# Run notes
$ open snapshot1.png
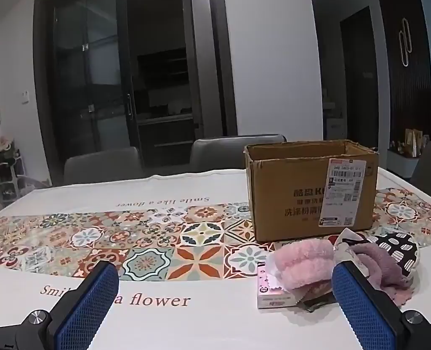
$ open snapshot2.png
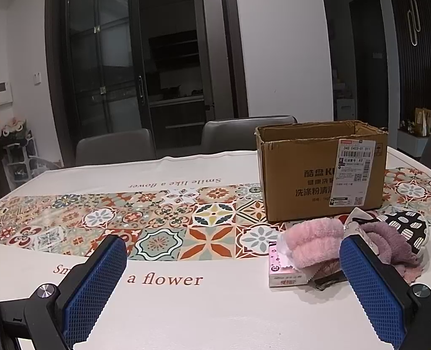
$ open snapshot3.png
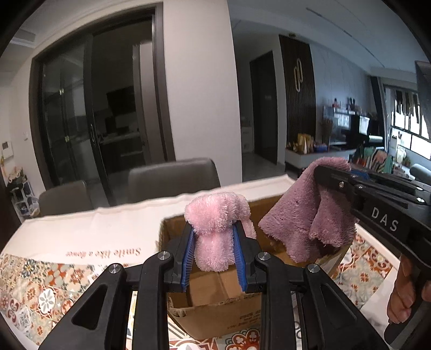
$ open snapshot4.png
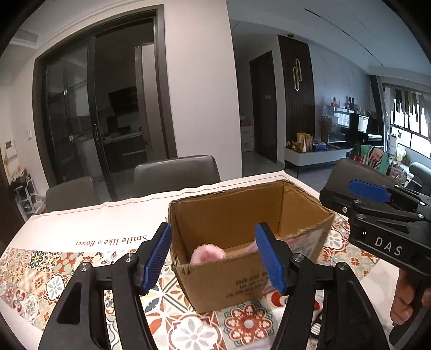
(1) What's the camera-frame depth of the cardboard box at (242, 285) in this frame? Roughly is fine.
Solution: roughly 193 mm
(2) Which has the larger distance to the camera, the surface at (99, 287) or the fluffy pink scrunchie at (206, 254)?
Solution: the fluffy pink scrunchie at (206, 254)
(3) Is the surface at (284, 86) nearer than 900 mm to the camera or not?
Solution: no
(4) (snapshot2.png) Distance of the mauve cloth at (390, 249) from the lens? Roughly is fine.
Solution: roughly 263 mm
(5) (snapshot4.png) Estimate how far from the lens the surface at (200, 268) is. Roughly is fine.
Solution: roughly 156 mm
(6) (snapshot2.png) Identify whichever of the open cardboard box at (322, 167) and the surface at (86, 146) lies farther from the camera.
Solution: the surface at (86, 146)
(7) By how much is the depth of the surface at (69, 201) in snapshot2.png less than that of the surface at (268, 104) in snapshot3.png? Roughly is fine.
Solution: 1993 mm
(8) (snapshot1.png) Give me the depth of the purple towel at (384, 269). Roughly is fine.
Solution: roughly 272 mm
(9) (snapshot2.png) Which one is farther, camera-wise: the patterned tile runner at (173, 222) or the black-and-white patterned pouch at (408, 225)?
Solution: the patterned tile runner
